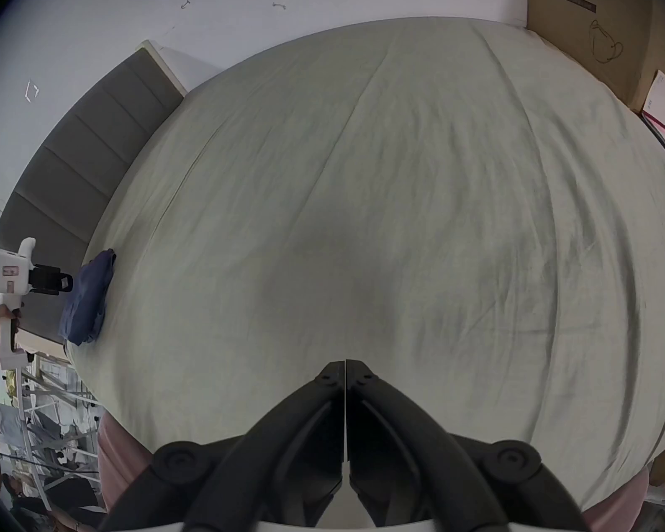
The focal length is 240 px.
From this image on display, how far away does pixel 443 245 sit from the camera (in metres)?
0.165

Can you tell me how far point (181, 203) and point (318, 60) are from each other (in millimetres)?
425

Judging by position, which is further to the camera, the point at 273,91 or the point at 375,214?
the point at 273,91

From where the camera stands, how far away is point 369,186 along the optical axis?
20.7 cm

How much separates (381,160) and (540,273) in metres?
0.175

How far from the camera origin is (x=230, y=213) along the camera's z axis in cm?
25.2

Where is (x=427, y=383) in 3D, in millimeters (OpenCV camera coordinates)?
(61, 76, 133)

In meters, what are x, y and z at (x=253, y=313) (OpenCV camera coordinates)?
(-0.067, 0.040, 0.192)

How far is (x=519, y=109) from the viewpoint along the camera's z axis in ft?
0.639

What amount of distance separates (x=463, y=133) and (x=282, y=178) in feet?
0.668

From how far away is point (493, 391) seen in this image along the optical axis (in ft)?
0.380

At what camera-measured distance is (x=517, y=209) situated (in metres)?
0.155

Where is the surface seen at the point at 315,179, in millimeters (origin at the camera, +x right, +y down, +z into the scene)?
(-18, -87, 231)

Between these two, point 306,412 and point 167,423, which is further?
point 167,423

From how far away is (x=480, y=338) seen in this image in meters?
0.132

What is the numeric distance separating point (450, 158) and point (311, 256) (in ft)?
0.526

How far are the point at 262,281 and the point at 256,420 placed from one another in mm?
117

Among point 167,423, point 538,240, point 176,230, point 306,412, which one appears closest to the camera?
point 306,412

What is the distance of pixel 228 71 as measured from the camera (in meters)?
0.667

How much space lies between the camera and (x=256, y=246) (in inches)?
8.62

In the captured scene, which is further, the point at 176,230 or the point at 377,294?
the point at 176,230

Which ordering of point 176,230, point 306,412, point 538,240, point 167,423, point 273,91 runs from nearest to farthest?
point 306,412, point 538,240, point 167,423, point 176,230, point 273,91

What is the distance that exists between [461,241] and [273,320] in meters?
0.159
